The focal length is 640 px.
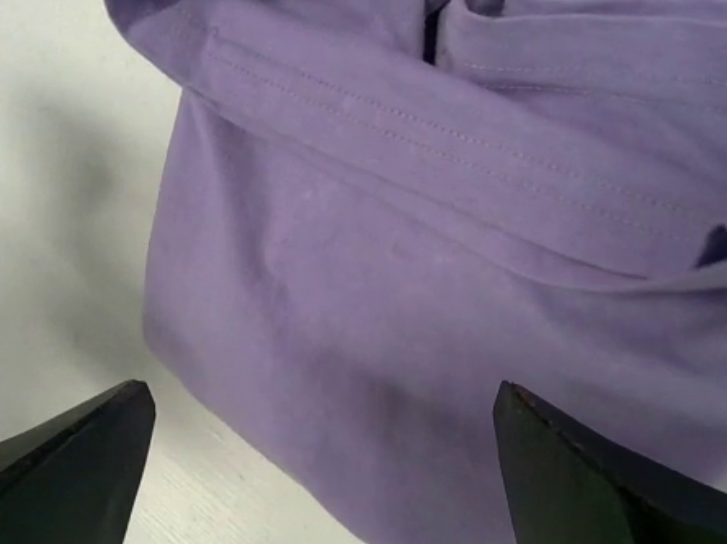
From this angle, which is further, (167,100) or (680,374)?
(167,100)

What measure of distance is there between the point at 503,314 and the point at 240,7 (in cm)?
12.8

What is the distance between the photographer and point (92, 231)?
316 mm

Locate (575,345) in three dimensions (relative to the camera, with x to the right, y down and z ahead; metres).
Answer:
(0.058, 0.020, 0.174)

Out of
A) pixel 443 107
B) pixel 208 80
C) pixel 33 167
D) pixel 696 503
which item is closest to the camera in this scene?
pixel 696 503

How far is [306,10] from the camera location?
0.205 m

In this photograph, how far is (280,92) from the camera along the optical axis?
20.6 cm

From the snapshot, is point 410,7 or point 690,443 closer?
point 690,443

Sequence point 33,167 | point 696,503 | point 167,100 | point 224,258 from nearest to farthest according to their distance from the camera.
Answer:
point 696,503
point 224,258
point 167,100
point 33,167

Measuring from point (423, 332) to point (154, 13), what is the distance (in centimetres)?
13.9

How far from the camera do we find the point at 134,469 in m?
0.134

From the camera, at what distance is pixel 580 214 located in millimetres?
165

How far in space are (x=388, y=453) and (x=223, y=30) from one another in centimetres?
15.1

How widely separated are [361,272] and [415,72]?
6.5 cm

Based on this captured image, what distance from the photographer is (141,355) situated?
310mm

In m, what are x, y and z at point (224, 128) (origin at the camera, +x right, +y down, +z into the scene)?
(-0.050, -0.051, 0.234)

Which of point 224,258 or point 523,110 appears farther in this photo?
point 224,258

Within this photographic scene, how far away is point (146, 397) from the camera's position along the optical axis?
0.466 feet

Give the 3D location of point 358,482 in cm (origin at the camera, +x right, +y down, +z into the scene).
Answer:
(-0.2, 7.5, 22.4)

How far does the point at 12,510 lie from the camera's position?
0.084 meters

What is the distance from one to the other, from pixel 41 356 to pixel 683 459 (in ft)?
1.091

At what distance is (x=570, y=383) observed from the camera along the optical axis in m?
0.177

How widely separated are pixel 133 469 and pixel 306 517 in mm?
151
